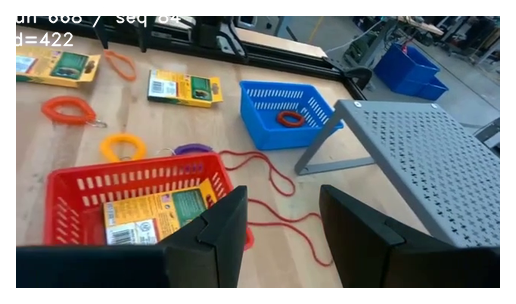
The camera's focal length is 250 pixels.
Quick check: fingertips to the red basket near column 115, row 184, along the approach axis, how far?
roughly 11.8 cm
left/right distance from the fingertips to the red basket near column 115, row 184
left 15.3 cm
